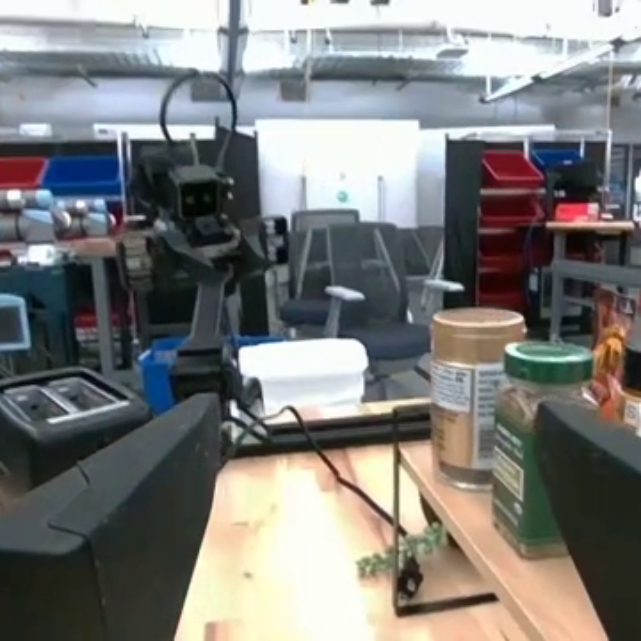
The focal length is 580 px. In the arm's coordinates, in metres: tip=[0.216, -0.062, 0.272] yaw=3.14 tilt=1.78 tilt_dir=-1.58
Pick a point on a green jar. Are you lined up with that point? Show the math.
Green jar: pixel (520, 465)
Spot straight below the gripper: below the image
Error right in the image: about 0.087 m
Error up in the image: about 0.173 m
Image right, in the arm's axes = (cos(yaw), sin(yaw)) = (cos(3.14), sin(3.14)) = (-1.000, 0.002)
Image up, in the arm's axes = (-sin(yaw), cos(yaw)) = (-0.002, -1.000)
Move = error right * image right + error up * image up = 0.087 * (-1.000, 0.002) + 0.173 * (-0.002, -1.000) = (-0.087, -0.173) m
Target = tip + move = (0.216, -0.062) + (-0.087, -0.173) = (0.129, -0.235) m
Length of the move = sqrt((-0.087)^2 + (-0.173)^2) = 0.194 m
Lined up (within 0.02 m)? 0.194 >= 0.02, so no
